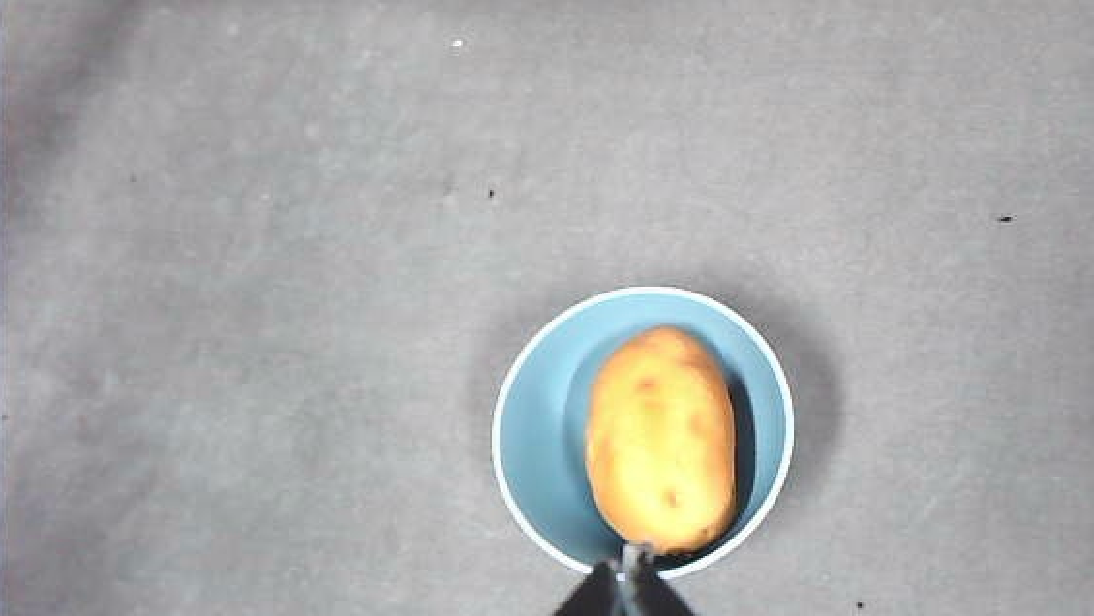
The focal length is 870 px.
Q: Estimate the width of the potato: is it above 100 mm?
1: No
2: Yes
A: 1
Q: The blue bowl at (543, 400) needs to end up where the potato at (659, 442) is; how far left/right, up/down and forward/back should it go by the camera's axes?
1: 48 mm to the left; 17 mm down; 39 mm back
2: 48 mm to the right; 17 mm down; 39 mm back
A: 2
